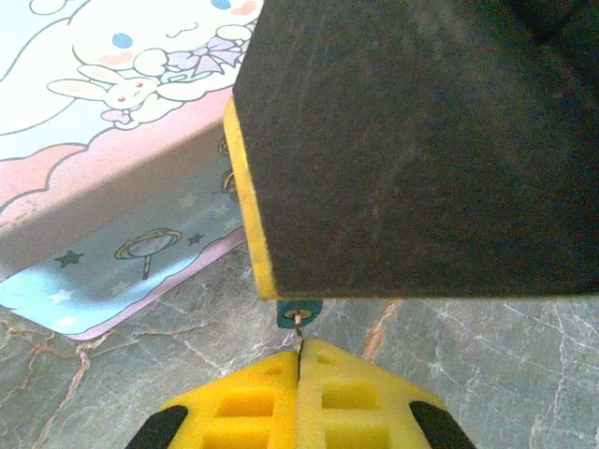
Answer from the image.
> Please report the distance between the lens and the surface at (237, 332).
5.6 in
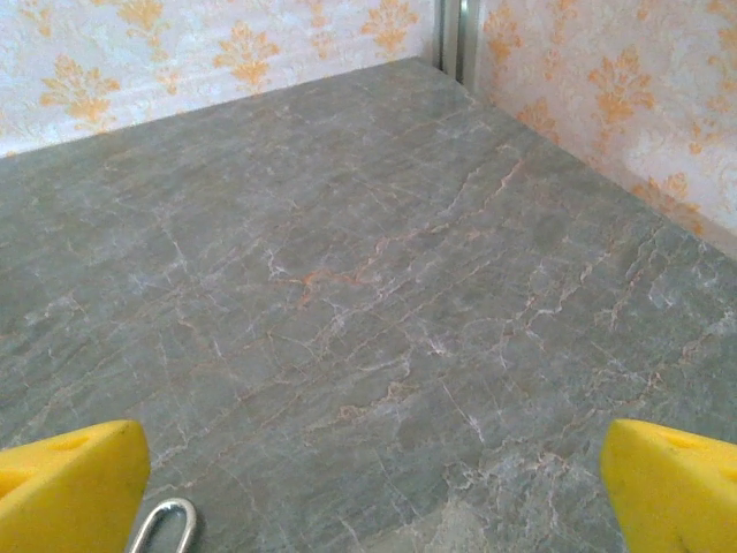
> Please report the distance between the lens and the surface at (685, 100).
11.0 in
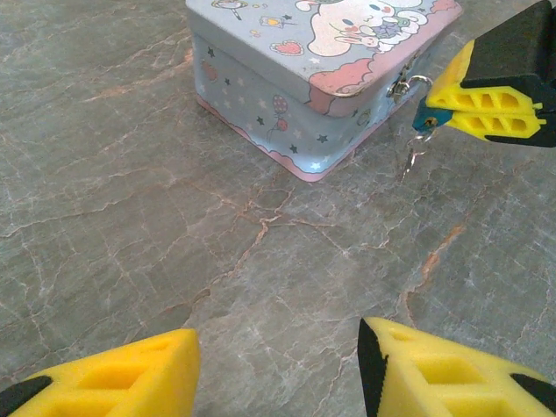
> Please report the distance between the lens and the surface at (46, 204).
8.0 in
